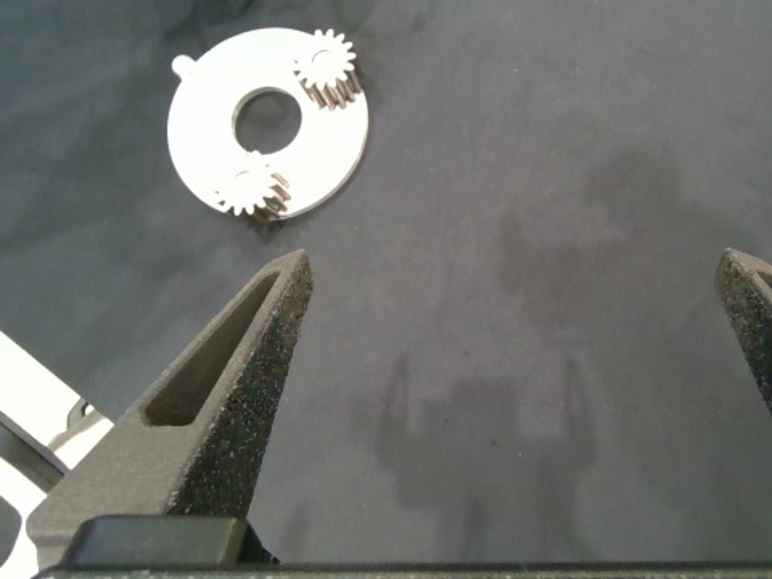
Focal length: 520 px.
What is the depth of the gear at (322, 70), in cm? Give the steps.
True size: about 3.8 cm
Edge pixels: (297, 75), (354, 64)
Size in pixels = sqrt((354 - 297)^2 + (75 - 64)^2) = 58 px
Distance from the camera = focal length * true size / size in pixels = 520 * 3.8 / 58 = 34.1 cm
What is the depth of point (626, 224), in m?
0.34
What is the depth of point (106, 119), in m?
0.37
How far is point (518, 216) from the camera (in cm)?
34.7
